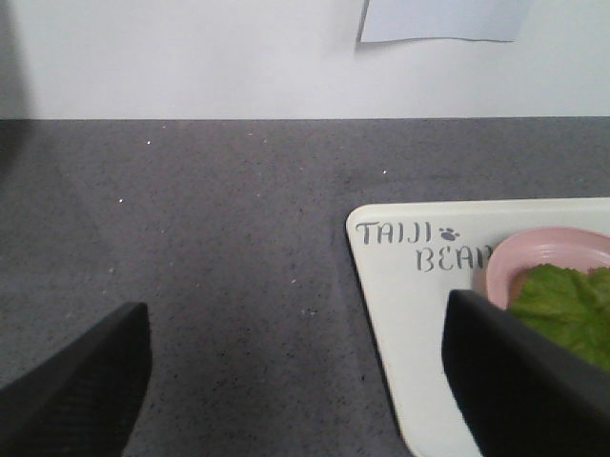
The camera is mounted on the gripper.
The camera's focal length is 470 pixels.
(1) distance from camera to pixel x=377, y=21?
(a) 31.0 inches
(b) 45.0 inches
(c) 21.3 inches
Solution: c
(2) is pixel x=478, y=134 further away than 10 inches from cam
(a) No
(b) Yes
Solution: b
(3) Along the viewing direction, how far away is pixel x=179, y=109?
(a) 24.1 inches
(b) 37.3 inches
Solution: a
